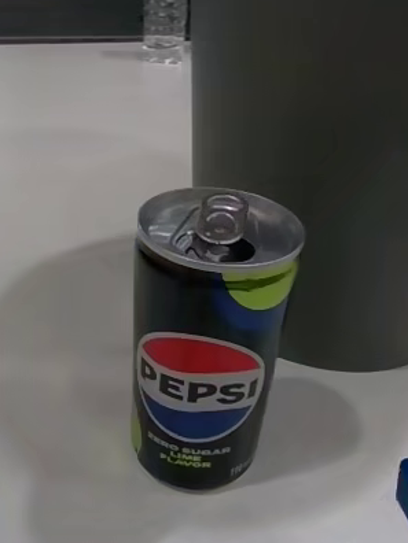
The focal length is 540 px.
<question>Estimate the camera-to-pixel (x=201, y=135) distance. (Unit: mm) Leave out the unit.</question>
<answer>262</answer>
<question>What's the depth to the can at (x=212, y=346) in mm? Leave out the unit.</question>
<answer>162</answer>
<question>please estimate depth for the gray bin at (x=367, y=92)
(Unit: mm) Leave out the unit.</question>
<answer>196</answer>
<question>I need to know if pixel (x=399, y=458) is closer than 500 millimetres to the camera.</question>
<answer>Yes.</answer>
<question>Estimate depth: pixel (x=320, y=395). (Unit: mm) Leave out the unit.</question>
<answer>253</answer>
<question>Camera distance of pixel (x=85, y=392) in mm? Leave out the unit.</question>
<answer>240</answer>
